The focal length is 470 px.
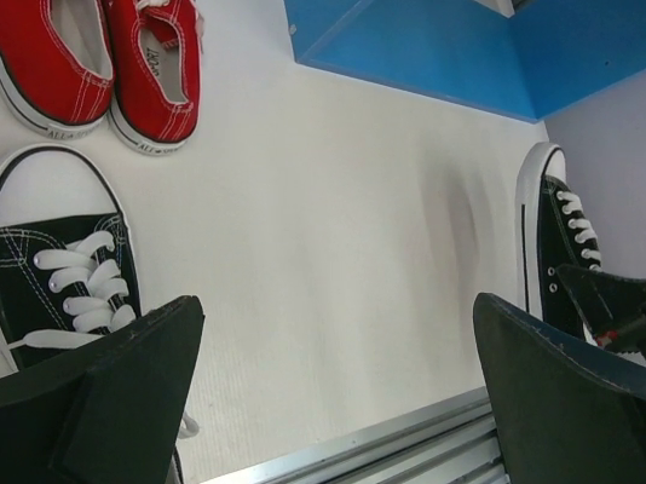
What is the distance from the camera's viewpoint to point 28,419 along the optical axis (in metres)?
0.068

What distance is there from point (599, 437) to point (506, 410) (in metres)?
0.045

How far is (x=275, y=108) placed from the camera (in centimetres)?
46.9

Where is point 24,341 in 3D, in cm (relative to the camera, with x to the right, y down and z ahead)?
(-16.8, 5.6, 26.7)

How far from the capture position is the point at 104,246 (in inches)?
11.41

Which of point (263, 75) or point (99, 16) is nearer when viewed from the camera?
point (99, 16)

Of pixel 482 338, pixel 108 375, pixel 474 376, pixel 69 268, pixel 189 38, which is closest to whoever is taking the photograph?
pixel 108 375

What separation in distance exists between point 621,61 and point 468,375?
20.89 inches

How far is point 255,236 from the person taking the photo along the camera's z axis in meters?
0.419

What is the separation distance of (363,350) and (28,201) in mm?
308

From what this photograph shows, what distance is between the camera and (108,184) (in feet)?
1.041

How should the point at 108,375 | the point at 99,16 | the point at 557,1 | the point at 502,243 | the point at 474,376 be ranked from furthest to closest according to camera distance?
the point at 557,1, the point at 502,243, the point at 474,376, the point at 99,16, the point at 108,375

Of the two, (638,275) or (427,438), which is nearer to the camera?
(427,438)

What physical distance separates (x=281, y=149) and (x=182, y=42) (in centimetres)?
13.9

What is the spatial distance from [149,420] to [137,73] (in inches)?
11.08

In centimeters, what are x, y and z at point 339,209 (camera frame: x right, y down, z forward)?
(1.7, -3.3, 48.6)

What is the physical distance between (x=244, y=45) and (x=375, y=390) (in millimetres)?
361

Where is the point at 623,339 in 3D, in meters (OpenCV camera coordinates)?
(0.268, 0.087, 0.410)

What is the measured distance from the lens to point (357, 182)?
20.20 inches

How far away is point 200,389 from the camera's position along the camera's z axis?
356 millimetres

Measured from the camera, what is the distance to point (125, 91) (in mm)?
337

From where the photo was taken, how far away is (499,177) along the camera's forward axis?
0.696 metres

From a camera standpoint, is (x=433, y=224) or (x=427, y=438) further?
(x=433, y=224)
